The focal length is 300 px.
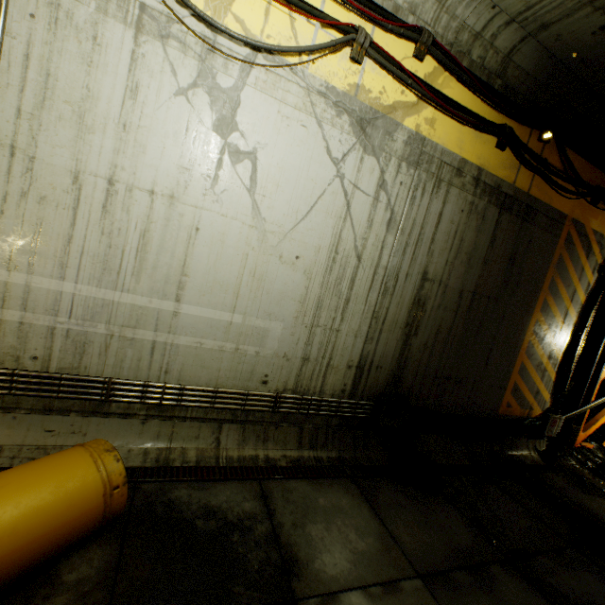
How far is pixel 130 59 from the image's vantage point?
3.28 meters

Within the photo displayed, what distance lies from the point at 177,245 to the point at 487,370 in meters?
6.32

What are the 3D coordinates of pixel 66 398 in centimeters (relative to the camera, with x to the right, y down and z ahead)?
(-286, 116, 367)

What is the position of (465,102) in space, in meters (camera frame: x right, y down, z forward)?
(2.62, -3.21, 4.86)

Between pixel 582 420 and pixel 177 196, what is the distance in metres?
10.8

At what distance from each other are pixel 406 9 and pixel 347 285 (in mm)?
3934

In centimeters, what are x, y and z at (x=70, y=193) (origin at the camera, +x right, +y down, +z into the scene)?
(-255, -120, 333)

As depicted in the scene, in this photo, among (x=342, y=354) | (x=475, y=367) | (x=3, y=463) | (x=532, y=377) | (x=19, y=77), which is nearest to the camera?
(x=19, y=77)

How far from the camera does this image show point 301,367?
4746mm

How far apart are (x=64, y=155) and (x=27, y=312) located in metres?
1.78

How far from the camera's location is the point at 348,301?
481 centimetres

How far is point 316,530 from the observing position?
354cm

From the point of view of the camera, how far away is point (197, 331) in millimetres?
4086

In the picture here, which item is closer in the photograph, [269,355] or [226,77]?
[226,77]

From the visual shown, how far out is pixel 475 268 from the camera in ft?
18.4

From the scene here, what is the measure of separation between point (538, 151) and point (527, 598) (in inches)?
266

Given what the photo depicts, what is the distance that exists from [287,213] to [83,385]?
338 centimetres

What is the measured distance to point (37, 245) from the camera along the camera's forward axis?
331 centimetres

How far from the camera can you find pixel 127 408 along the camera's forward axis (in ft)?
13.0

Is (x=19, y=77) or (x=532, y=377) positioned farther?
(x=532, y=377)

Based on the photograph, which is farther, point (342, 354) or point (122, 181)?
point (342, 354)

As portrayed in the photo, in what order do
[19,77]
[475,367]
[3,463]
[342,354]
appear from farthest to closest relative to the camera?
[475,367], [342,354], [3,463], [19,77]

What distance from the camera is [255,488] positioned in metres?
3.94
